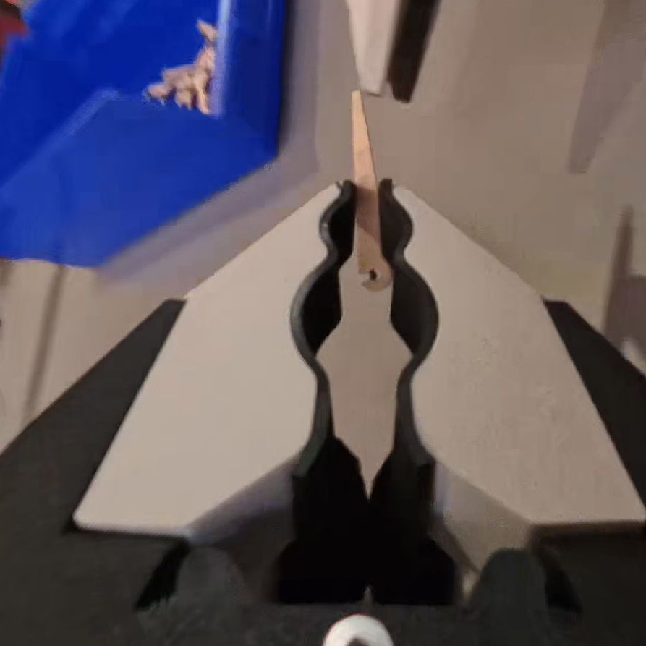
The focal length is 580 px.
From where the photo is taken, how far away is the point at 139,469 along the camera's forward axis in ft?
0.243

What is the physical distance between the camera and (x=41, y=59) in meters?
0.527

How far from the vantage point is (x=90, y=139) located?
304mm

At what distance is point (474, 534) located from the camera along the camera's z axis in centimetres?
7.1

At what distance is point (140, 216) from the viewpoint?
0.413m

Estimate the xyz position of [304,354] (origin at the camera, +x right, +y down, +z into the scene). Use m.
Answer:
(-0.002, 0.004, 0.088)

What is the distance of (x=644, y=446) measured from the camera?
0.236 ft

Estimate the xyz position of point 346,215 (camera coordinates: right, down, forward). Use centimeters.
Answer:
(0.5, -2.4, 12.2)

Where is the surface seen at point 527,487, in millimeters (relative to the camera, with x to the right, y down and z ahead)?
(24, 18, 69)

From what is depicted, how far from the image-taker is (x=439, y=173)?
0.239 metres

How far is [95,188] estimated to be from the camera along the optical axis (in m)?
0.364

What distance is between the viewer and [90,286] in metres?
0.516
